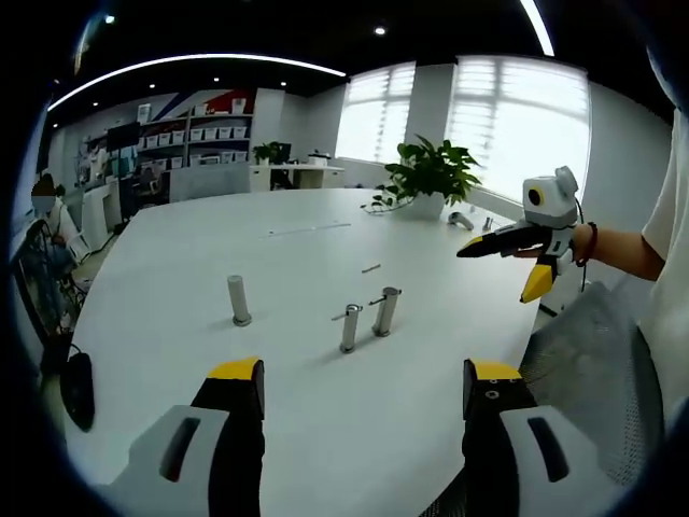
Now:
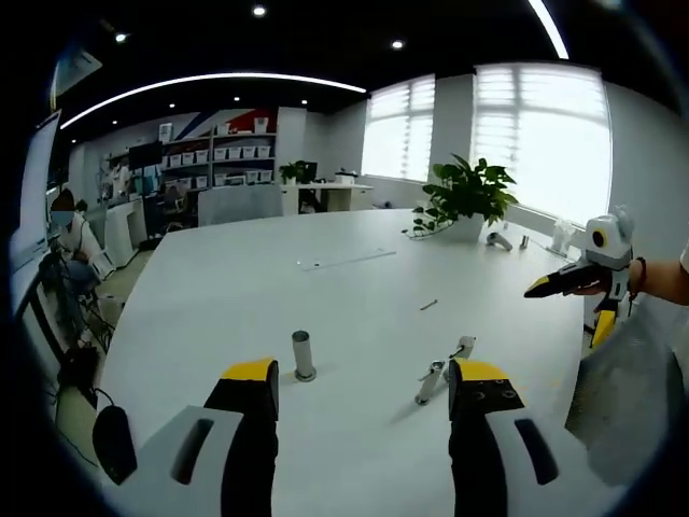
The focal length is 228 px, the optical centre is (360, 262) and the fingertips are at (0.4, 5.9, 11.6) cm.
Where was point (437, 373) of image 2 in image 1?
[353, 317]
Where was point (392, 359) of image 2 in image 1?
[324, 310]
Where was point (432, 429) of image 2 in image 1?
[355, 372]
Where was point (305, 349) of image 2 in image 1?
[239, 294]
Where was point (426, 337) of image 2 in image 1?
[362, 293]
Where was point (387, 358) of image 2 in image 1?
[319, 309]
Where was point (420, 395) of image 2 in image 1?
[343, 344]
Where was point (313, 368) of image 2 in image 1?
[248, 314]
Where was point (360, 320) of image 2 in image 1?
[301, 278]
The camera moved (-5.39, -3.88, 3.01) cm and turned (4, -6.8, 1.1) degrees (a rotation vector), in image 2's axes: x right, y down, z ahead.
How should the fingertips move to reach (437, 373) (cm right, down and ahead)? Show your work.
Match in image 1: (353, 317)
Lens distortion: too large to triangulate
Depth by eye: about 19.8 cm
Right of the camera: about 7.6 cm
Down from the camera: about 11.0 cm
From the fingertips = (right, down, depth) - fingertips = (7.6, 11.0, 19.8) - (0.4, 5.9, 11.6) = (7.2, 5.1, 8.2) cm
Would closing now pinch that exact spot? no
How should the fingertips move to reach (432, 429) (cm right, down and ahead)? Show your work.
Match in image 1: (355, 372)
Lens distortion: too large to triangulate
Depth by eye: about 18.5 cm
Right of the camera: about 7.6 cm
Down from the camera: about 17.6 cm
From the fingertips = (right, down, depth) - fingertips = (7.6, 17.6, 18.5) - (0.4, 5.9, 11.6) = (7.2, 11.7, 6.9) cm
Would closing now pinch that exact spot? no
